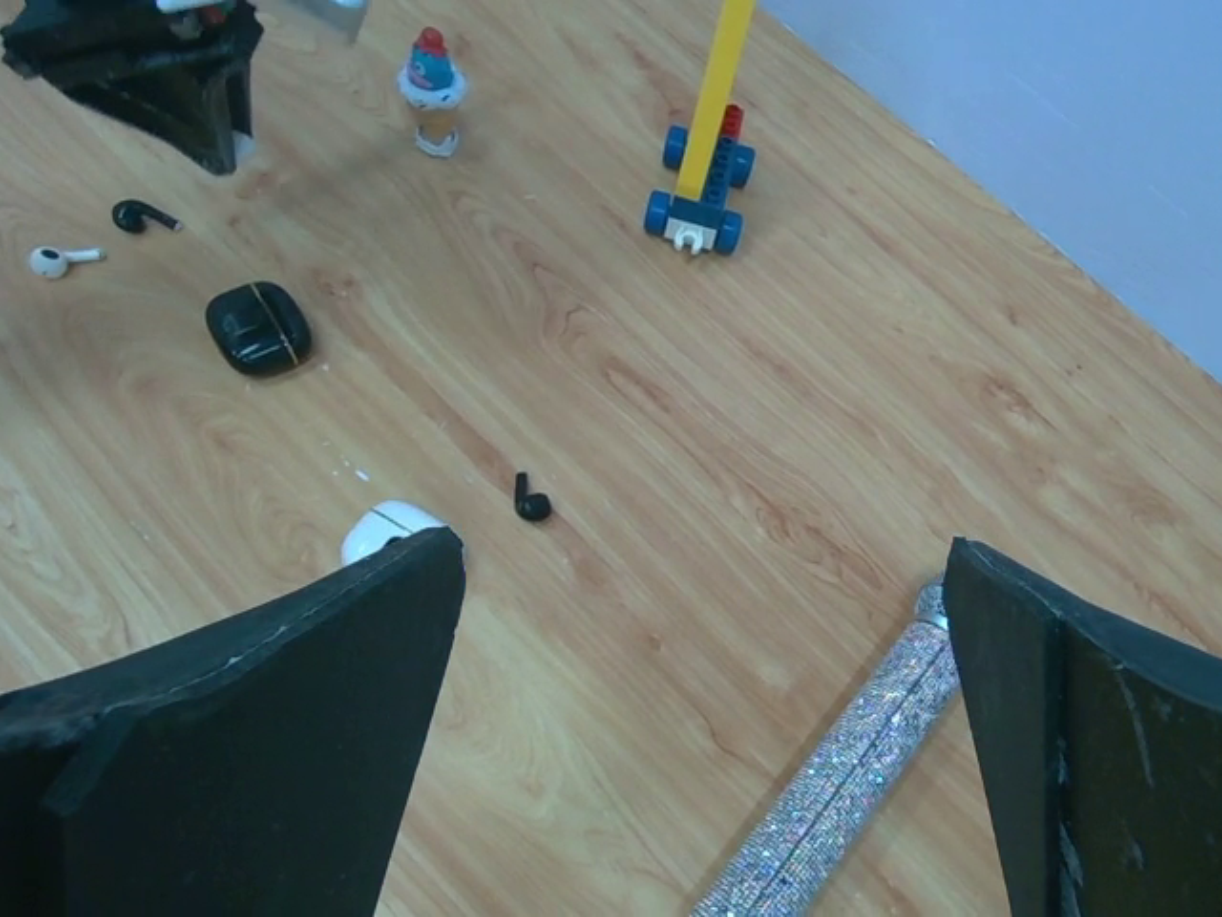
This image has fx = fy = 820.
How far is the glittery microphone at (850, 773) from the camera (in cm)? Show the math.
True size ≈ 3.8 cm
Edge pixels: (816, 748), (884, 797)
Size in pixels = √((884 - 816)² + (797 - 748)²) = 84 px
Depth = focal length × true size / size in pixels = 820 × 3.8 / 84 = 37.1 cm
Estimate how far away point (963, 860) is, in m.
0.411
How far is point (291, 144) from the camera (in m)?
0.513
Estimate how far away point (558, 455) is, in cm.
46.0
